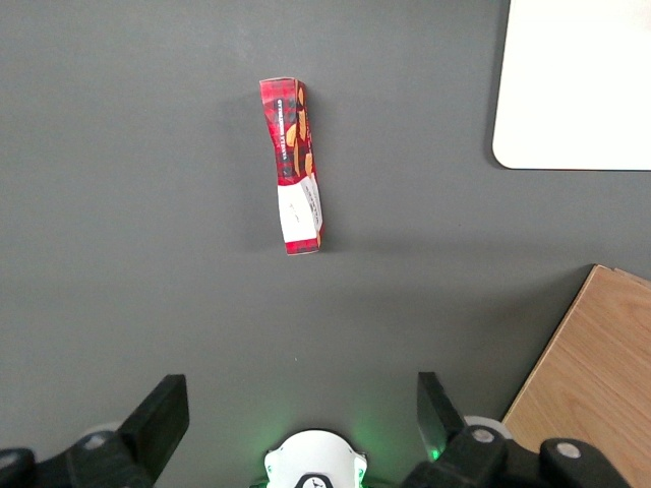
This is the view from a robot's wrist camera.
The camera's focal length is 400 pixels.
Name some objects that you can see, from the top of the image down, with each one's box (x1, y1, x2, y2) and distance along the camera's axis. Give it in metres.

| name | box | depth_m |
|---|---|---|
| white rectangular board | [493, 0, 651, 171] | 0.532 |
| red snack packet | [260, 77, 322, 255] | 0.452 |

